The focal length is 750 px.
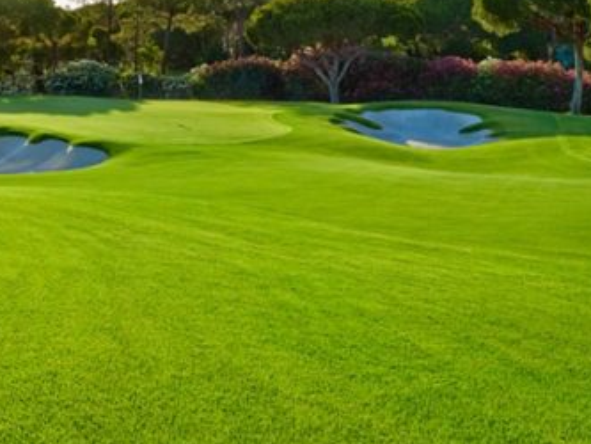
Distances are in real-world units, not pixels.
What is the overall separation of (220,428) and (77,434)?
670mm

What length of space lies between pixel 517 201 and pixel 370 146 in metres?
11.4

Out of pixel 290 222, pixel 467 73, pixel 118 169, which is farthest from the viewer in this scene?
pixel 467 73

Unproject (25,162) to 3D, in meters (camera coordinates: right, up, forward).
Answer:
(-7.53, 1.66, 20.14)

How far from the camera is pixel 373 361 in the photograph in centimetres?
469

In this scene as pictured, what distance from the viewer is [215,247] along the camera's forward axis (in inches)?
308

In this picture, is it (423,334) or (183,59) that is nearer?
(423,334)

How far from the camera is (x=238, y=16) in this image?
6136 cm

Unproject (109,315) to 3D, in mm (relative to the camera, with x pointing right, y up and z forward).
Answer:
(-1340, -649, 5319)

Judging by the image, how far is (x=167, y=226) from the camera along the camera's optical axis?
29.5 feet

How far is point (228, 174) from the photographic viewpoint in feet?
52.3

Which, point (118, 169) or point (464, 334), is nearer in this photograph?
point (464, 334)

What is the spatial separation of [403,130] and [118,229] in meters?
23.9

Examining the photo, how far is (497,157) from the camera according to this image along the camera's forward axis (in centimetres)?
2283

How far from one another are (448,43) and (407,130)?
3453 cm

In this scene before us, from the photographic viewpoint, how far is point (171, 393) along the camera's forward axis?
13.2 ft

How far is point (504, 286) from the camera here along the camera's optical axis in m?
6.65

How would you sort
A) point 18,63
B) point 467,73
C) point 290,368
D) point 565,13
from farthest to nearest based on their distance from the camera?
point 18,63, point 467,73, point 565,13, point 290,368

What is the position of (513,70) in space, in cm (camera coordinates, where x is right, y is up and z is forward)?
(1211, 872, 4343)

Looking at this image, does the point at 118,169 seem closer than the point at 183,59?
Yes

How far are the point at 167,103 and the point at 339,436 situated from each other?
32422 millimetres

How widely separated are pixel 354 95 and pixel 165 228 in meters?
38.6

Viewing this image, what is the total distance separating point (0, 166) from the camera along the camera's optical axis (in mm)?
20025
